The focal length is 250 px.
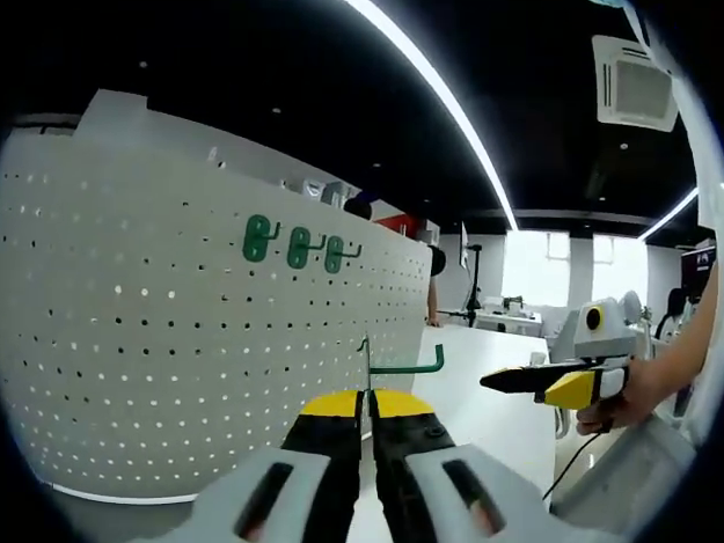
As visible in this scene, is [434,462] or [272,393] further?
[272,393]

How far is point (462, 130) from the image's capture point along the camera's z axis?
6.593ft

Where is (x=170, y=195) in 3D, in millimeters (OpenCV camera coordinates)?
(-159, -65, 151)

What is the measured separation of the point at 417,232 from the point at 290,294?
4761 millimetres

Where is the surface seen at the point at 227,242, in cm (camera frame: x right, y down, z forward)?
(-12.2, -2.7, 19.8)

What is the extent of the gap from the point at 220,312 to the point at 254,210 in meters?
0.101

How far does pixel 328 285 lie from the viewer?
293 mm

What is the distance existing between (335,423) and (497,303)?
4.172 m

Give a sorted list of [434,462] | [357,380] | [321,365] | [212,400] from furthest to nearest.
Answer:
[357,380], [321,365], [212,400], [434,462]

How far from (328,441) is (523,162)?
3814mm

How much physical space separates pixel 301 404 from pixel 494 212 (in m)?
5.126

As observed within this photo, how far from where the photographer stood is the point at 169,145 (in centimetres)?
171.3

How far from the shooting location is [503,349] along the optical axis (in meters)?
1.150

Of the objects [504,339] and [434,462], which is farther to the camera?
[504,339]

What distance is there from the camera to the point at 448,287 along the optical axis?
5.126 meters

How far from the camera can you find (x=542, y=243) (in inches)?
178.45

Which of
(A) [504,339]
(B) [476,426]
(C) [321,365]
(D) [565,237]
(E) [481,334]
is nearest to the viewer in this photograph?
(C) [321,365]

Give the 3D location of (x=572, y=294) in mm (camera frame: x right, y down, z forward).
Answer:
(4747, 500, 3980)

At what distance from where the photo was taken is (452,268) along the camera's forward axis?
519.3cm

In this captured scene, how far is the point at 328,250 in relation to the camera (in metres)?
0.289

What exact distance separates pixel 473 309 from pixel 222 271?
2.269 m

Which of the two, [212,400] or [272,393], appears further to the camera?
[272,393]

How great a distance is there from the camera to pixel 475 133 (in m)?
2.031
